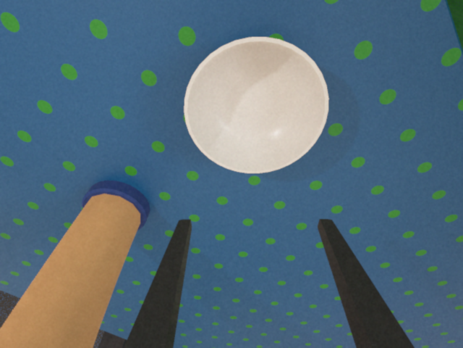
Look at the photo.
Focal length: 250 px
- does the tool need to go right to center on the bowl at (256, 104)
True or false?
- True
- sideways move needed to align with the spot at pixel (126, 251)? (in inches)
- Something like 5.6 inches to the left.
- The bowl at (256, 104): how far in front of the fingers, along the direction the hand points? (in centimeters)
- 17.3 centimeters forward.
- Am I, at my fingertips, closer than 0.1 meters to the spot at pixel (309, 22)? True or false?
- False
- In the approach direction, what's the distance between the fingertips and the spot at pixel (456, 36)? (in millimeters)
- It's 169 millimeters.
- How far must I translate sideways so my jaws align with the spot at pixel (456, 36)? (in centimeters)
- 18.7 centimeters to the right or so.
